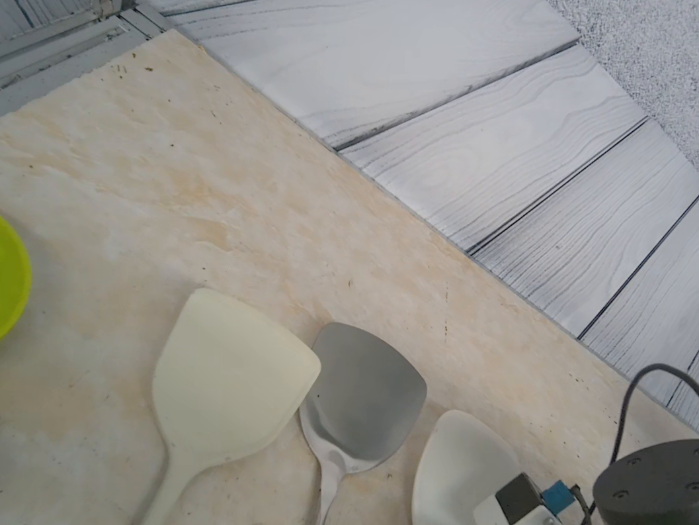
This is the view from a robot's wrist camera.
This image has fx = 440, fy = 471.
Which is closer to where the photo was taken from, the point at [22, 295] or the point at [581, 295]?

The point at [22, 295]

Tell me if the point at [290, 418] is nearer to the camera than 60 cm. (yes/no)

Yes

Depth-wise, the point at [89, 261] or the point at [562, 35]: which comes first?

The point at [89, 261]

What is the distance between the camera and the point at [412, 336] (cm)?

43.9 cm

